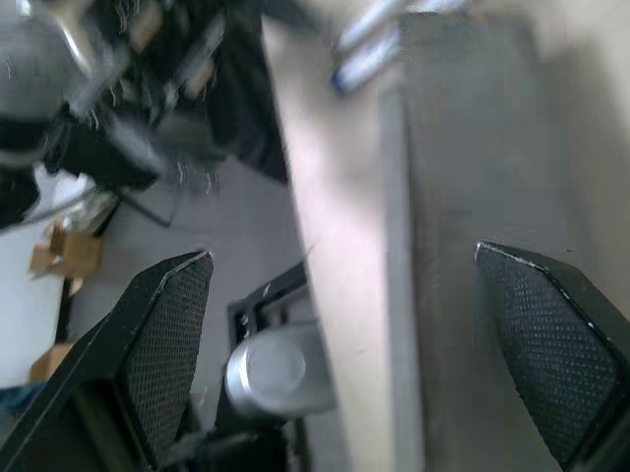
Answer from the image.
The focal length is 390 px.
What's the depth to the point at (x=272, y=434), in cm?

Somewhere near 39.9 centimetres.

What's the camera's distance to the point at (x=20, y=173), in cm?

Maybe 27.7 centimetres.

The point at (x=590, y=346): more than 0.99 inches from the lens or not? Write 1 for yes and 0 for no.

1

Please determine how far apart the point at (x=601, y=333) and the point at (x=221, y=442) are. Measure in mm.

About 396 millimetres apart.

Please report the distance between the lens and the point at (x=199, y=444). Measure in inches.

Close to 14.8 inches.

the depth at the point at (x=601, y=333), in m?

I'd estimate 0.060 metres.

